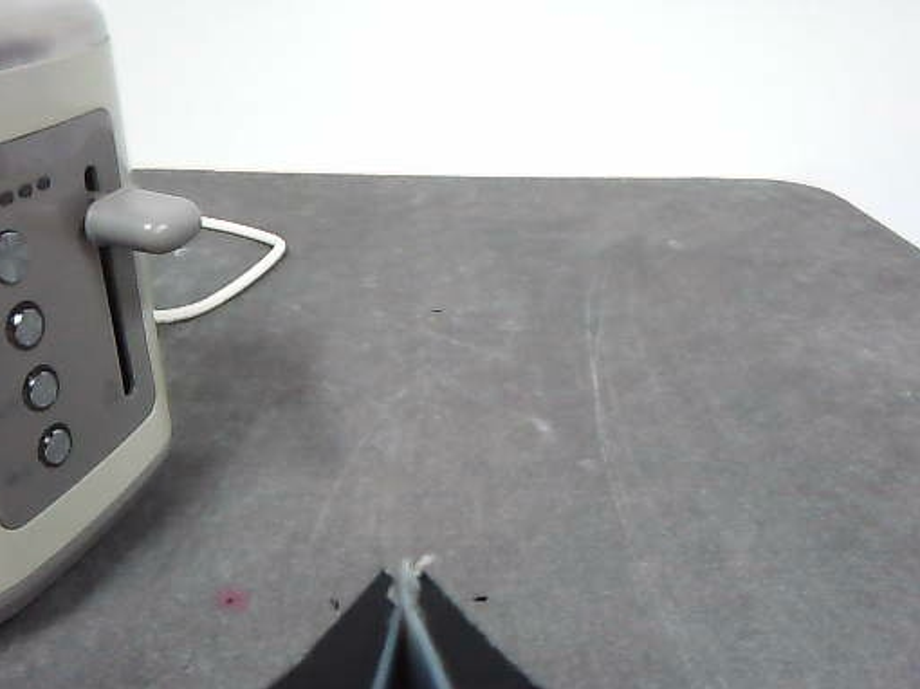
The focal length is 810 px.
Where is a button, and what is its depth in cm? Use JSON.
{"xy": [8, 248], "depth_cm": 22.5}
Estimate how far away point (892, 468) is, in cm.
37.5
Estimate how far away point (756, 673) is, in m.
0.272
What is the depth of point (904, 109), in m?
0.695
